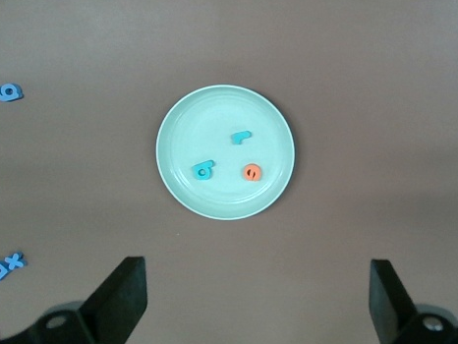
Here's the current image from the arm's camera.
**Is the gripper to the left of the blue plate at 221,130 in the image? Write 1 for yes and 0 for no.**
0

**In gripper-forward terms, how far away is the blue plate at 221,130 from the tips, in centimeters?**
About 40.2 cm, forward only.

